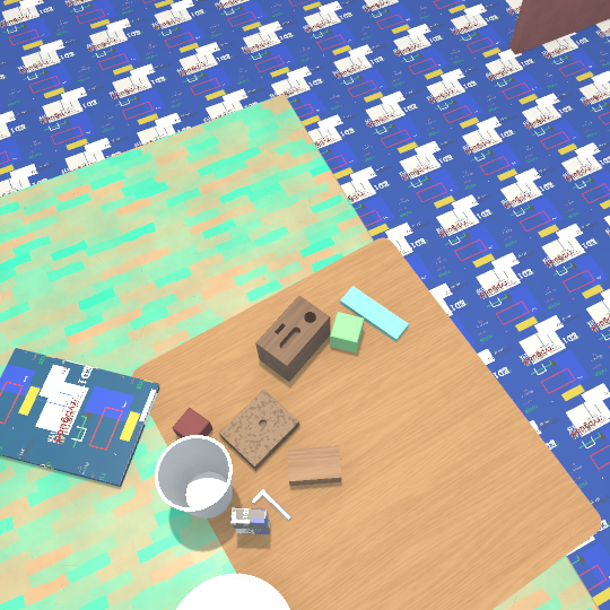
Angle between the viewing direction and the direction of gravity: 27 degrees
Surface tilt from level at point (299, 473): 1 degree
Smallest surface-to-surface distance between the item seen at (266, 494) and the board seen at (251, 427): 1 in
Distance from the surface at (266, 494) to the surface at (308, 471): 2 in
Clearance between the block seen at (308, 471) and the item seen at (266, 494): 1 in
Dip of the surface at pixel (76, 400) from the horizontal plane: 0 degrees
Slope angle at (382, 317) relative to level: 0 degrees
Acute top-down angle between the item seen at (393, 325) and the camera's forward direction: 47 degrees
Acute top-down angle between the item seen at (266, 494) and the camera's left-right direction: 44 degrees
